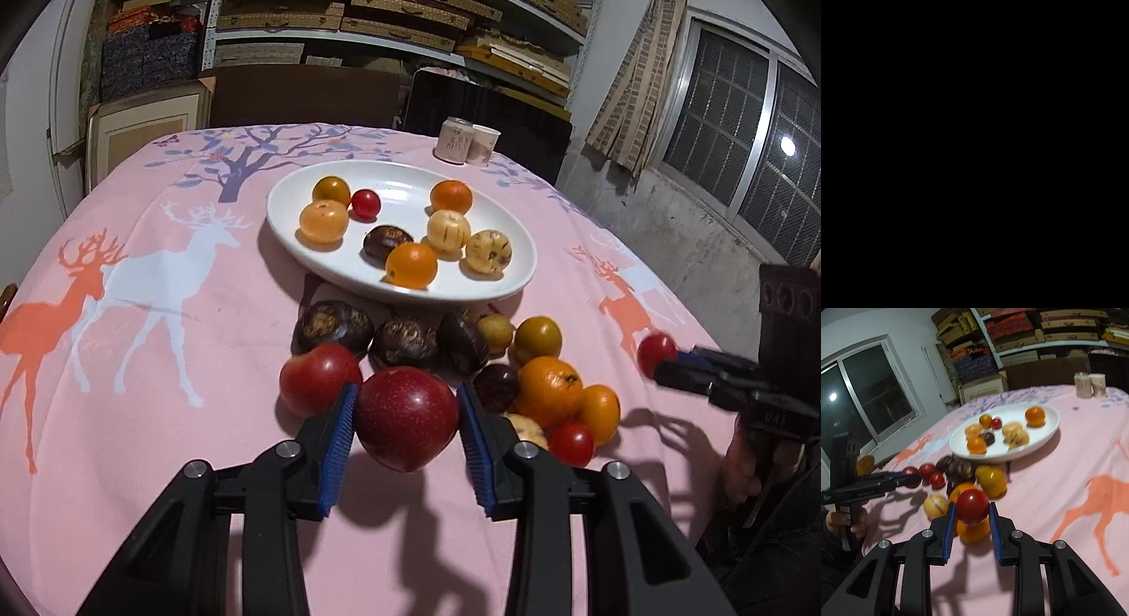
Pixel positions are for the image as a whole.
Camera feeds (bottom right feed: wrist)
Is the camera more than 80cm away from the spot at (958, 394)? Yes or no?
yes

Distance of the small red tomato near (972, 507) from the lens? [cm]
I'd say 10.8cm.

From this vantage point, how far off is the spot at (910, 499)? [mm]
Approximately 266mm.

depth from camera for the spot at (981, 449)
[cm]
About 28.3cm.

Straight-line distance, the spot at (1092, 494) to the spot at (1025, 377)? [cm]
143.3cm

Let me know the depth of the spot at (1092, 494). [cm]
12.8cm, roughly.

